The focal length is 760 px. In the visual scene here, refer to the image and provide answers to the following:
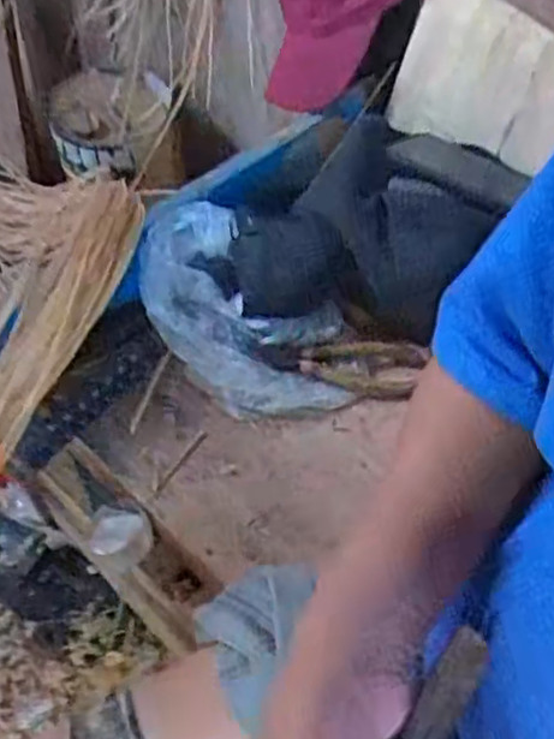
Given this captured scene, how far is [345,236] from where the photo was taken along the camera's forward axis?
2.307 feet

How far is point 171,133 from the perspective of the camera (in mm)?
1032

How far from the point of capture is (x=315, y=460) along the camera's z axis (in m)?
0.658

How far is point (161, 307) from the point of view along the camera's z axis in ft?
2.288

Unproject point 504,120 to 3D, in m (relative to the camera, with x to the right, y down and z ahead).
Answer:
(0.211, -0.229, 0.712)

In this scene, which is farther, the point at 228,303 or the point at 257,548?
the point at 228,303

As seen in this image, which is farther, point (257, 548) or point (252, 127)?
point (252, 127)

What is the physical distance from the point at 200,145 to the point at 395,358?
0.520m

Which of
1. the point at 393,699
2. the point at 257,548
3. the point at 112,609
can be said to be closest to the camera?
the point at 393,699

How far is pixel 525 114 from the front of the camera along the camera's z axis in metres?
0.701

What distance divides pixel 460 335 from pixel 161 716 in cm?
28.5

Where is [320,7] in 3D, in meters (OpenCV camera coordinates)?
(0.044, -0.347, 0.769)

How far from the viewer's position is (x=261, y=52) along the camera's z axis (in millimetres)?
1044

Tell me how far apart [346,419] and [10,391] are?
27.7cm

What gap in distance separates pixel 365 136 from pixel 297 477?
0.349 metres

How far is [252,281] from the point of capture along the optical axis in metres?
0.714

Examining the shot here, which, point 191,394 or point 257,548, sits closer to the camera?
point 257,548

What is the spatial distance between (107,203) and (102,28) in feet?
1.542

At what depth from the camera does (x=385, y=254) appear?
2.306 feet

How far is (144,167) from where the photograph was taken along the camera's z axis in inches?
41.53

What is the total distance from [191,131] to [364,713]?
2.906 ft

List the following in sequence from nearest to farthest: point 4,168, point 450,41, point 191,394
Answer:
point 191,394
point 450,41
point 4,168

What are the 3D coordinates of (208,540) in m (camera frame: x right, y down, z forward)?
(-0.054, 0.138, 0.609)
